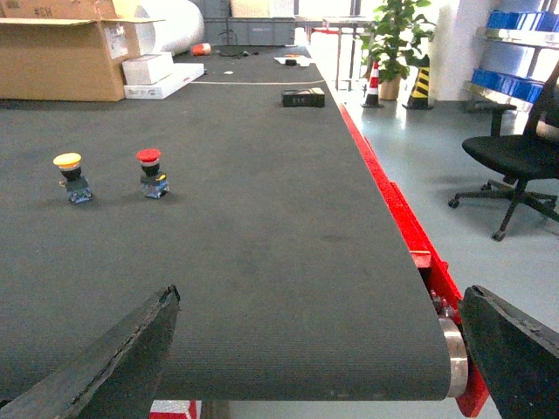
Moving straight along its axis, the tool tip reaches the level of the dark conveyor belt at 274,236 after 354 mm.
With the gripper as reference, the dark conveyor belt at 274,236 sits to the left.
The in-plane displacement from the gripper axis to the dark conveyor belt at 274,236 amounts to 31 mm left and 211 mm down.
